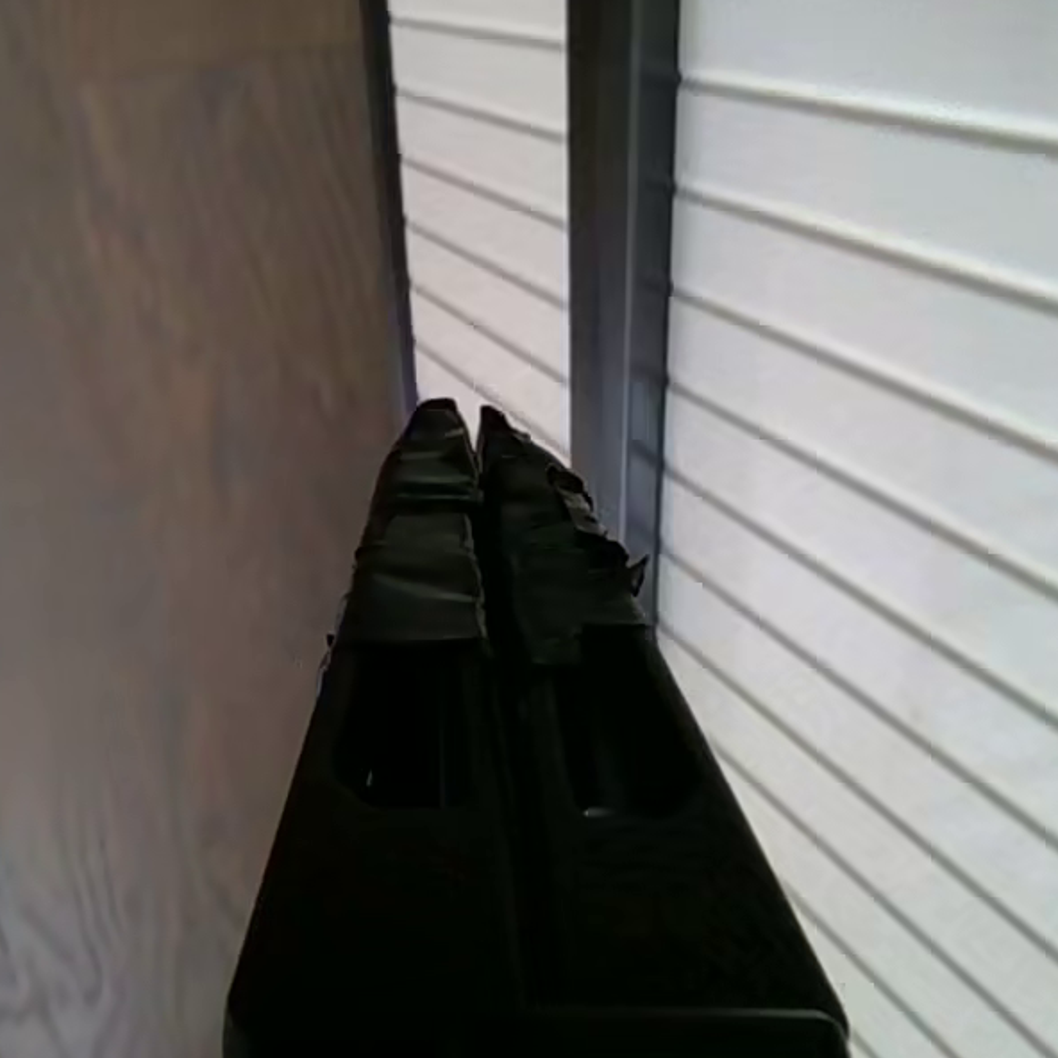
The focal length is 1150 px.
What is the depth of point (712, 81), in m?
0.213
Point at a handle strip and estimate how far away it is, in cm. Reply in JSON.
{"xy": [626, 134], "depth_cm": 22.7}
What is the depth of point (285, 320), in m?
0.507
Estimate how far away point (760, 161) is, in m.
0.208
